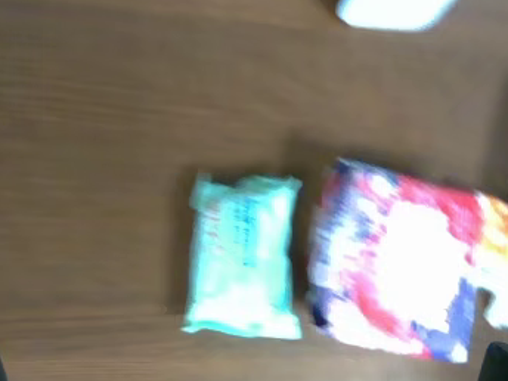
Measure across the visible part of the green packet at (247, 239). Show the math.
True size ≈ 12.1 cm
Edge pixels: (241, 336), (251, 177)
Size in the image = √((251 - 241)² + (336 - 177)²) = 159 px
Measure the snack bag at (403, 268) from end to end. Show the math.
True size ≈ 12.8 cm
Edge pixels: (383, 348), (426, 184)
Size in the image = √((426 - 383)² + (348 - 184)²) = 170 px
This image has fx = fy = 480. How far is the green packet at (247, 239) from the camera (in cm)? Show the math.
Distance = focal length × true size / size in the image = 480 × 12.1 / 159 = 36.5 cm
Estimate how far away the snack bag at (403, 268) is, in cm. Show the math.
Distance = focal length × true size / size in the image = 480 × 12.8 / 170 = 36.1 cm
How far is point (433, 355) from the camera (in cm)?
36.1
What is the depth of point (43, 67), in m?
0.378
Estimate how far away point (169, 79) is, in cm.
39.7
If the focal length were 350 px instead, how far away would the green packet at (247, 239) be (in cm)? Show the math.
Distance = focal length × true size / size in the image = 350 × 12.1 / 159 = 26.6 cm
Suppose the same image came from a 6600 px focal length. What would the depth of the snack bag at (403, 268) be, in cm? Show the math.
Distance = focal length × true size / size in the image = 6600 × 12.8 / 170 = 496.9 cm
